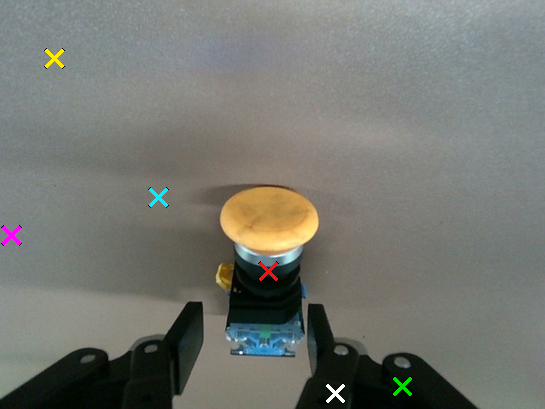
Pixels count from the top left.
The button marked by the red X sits 0.131m from the camera.
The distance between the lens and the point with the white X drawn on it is 0.086m.
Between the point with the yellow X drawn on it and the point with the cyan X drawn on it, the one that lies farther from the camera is the point with the cyan X drawn on it.
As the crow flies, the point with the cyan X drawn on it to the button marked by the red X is 0.059m.
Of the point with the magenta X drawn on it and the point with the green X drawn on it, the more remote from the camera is the point with the magenta X drawn on it.
